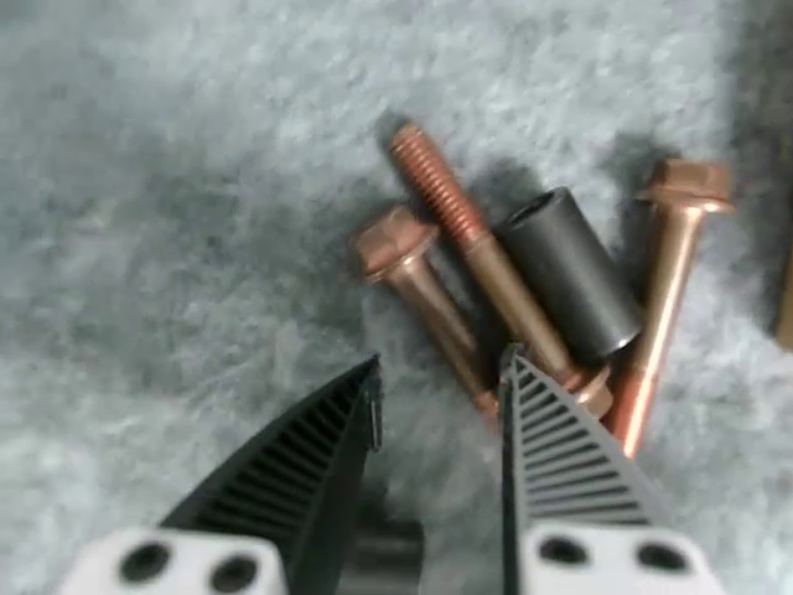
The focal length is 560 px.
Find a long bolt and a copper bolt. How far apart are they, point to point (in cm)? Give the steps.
Long bolt: at (392, 247), depth ≈ 11.8 cm
Copper bolt: at (416, 155), depth ≈ 12.1 cm
Difference across the image ≈ 2.1 cm
Depth difference = 12.1 - 11.8 = 0.3 cm
Distance = √(difference across the image² + depth difference²) = √(2.1² + 0.3²) = 2.1 cm
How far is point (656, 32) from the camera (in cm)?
12.9
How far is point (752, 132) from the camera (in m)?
0.134
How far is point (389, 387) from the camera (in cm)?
13.4
